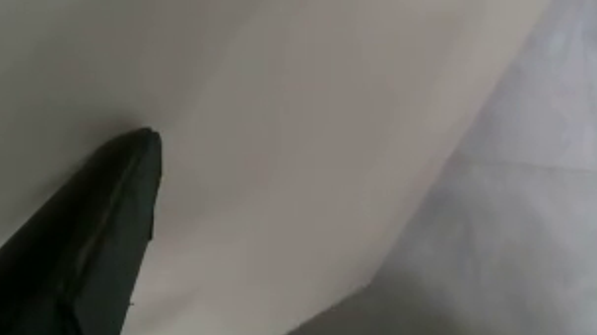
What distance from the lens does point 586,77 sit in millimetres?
636

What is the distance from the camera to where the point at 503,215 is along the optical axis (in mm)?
658

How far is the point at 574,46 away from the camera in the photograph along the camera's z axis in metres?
0.641

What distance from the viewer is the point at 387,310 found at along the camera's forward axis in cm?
70.1

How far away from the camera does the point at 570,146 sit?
638 mm

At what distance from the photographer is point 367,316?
70.6 centimetres

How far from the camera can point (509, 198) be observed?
657 millimetres
